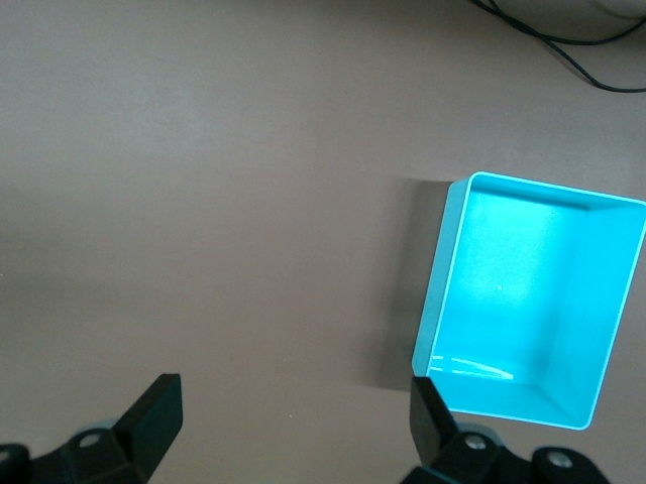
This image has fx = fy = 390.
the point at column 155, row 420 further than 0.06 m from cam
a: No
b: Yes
b
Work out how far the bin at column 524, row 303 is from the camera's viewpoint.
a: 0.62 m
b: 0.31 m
a
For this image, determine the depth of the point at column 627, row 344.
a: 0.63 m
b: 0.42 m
a
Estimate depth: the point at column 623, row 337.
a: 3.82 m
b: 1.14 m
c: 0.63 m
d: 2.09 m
c
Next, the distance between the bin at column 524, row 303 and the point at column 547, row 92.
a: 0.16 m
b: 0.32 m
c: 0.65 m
b
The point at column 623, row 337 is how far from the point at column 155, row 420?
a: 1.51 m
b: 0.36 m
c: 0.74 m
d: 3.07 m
c
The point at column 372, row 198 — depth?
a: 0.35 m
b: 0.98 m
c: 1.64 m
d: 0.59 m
d
